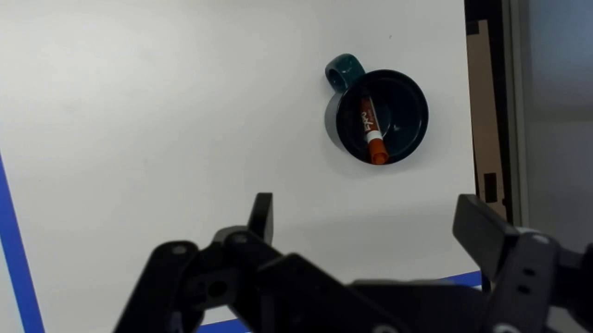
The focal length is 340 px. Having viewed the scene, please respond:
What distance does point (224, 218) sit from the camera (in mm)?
453

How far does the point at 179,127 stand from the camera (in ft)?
1.42

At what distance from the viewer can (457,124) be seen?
1.560 feet

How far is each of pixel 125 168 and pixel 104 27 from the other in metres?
0.17

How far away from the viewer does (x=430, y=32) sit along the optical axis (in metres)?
0.45

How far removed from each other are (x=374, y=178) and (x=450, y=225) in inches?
5.31

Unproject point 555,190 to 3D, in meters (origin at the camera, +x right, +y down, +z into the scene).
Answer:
(0.820, 0.073, 1.085)

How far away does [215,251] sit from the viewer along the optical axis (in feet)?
0.38

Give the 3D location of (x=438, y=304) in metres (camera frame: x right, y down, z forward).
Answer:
(0.036, 0.035, 0.088)

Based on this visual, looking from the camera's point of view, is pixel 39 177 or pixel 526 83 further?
pixel 526 83

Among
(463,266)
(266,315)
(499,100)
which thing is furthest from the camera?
(499,100)

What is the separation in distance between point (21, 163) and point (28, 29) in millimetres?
158

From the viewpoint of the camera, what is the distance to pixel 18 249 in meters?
0.43

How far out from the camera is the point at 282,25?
43.1 cm

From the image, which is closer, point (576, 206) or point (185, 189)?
point (185, 189)

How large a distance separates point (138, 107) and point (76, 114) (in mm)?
72

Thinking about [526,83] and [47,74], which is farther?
[526,83]

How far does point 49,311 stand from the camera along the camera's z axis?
44.0 cm

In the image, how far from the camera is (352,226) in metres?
0.48

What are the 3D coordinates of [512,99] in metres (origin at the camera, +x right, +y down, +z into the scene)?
(0.759, -0.243, 1.209)

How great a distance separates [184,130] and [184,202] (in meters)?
0.09

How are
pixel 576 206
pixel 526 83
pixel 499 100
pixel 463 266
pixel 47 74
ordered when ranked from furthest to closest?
pixel 499 100, pixel 526 83, pixel 576 206, pixel 463 266, pixel 47 74

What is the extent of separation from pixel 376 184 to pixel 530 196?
99.0 cm
